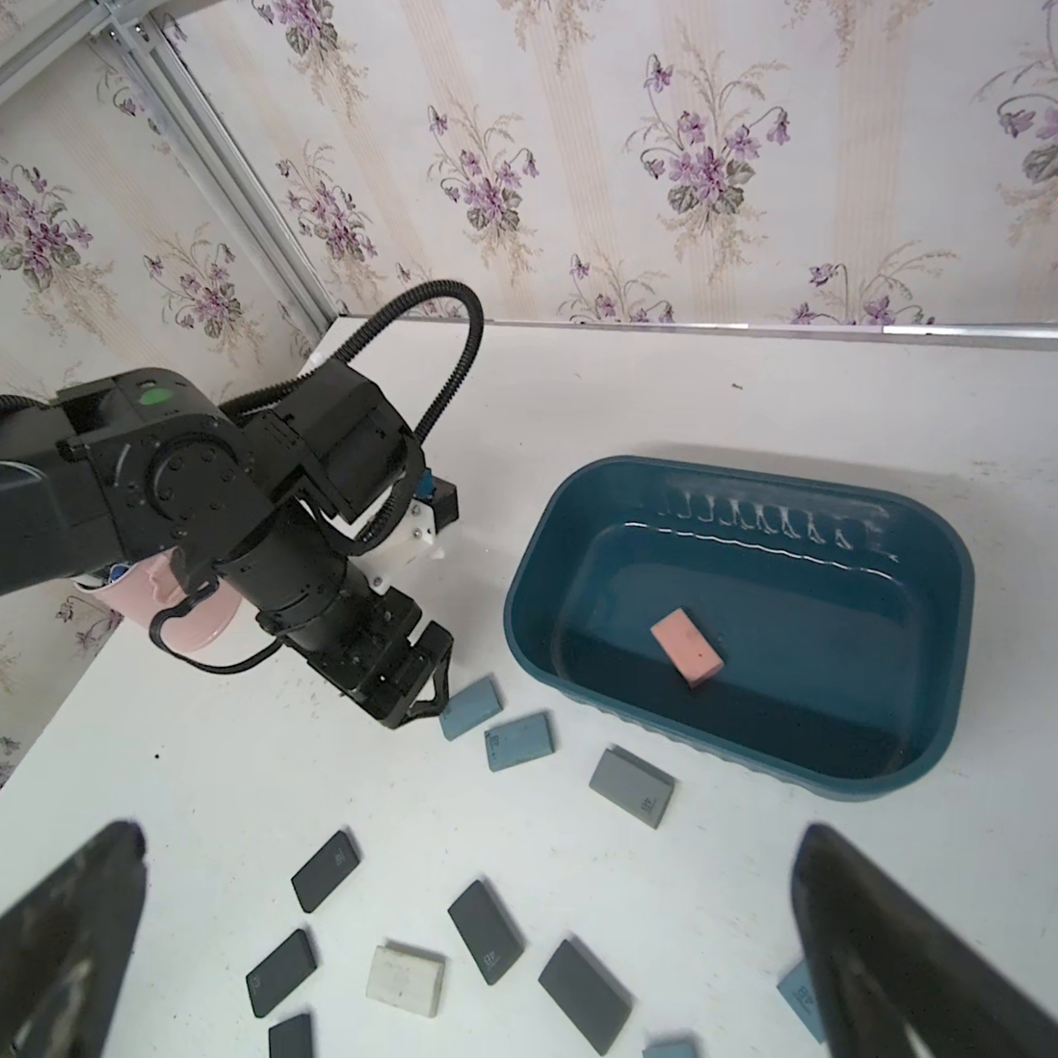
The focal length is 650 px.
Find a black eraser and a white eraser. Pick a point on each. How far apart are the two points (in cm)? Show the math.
Black eraser: at (285, 966), depth ~ 41.8 cm
White eraser: at (407, 979), depth ~ 38.7 cm
Gap in the image plane ~ 8.2 cm
Depth gap = 41.8 - 38.7 = 3.1 cm
Straight-line distance = sqrt(gap in the image plane**2 + depth gap**2) = sqrt(8.2**2 + 3.1**2) = 8.8 cm
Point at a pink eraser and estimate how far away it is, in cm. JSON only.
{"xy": [676, 637], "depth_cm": 42.9}
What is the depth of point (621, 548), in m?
0.49
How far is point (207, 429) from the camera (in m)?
0.28
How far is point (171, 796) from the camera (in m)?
0.54
